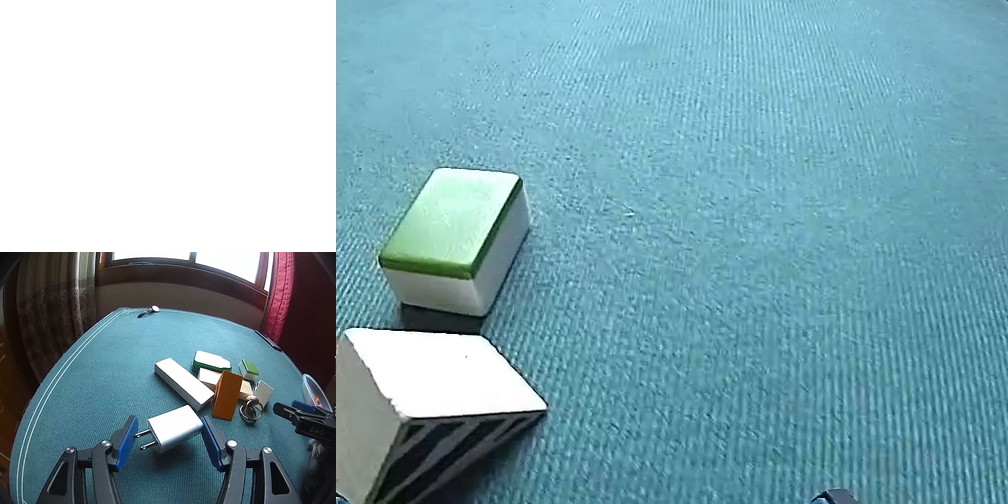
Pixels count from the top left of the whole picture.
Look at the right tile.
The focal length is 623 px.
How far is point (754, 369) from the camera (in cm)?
14.9
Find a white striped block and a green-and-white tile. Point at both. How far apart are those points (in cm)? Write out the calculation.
White striped block: pixel (418, 421), depth ≈ 11.7 cm
Green-and-white tile: pixel (459, 241), depth ≈ 15.8 cm
Gap across the image ≈ 4.0 cm
Depth gap = 15.8 - 11.7 = 4.1 cm
Straight-line distance = sqrt(gap across the image^2 + depth gap^2) = sqrt(4.0^2 + 4.1^2) = 5.7 cm
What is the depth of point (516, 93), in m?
0.241
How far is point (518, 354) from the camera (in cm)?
15.9
